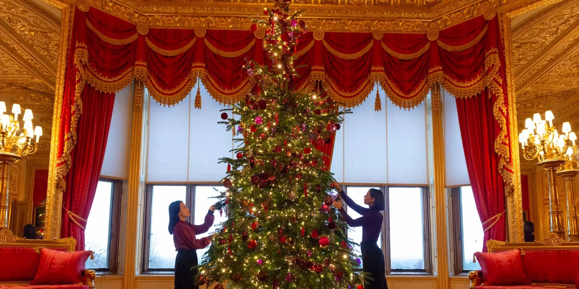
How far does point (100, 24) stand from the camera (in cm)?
606

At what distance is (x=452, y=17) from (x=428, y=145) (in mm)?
1755

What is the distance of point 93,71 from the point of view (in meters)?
5.97

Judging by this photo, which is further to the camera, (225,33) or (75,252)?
(225,33)

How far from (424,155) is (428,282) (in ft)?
5.68

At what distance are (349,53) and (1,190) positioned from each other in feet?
14.6

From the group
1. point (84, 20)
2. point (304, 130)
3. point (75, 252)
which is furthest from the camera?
point (84, 20)

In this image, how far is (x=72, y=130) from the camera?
5.68m

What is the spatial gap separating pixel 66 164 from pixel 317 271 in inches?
135

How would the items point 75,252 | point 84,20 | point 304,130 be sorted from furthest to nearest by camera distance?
point 84,20
point 75,252
point 304,130

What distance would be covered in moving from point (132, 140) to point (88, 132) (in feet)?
2.39

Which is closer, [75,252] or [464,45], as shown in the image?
[75,252]

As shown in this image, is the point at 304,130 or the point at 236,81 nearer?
the point at 304,130

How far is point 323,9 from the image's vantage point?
6570 mm

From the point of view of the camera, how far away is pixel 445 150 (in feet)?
22.0

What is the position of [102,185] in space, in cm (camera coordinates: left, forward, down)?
(249, 646, 55)

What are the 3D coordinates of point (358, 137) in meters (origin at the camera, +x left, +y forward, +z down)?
(-0.97, 6.83, -0.09)

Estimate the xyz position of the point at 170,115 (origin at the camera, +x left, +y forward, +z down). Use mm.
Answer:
(1660, 6809, -411)

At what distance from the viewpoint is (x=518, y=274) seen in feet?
16.4

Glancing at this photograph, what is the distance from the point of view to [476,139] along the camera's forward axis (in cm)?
614

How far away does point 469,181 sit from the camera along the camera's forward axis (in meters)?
6.48

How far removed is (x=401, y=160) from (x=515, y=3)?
246 cm

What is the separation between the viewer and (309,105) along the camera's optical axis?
432 cm
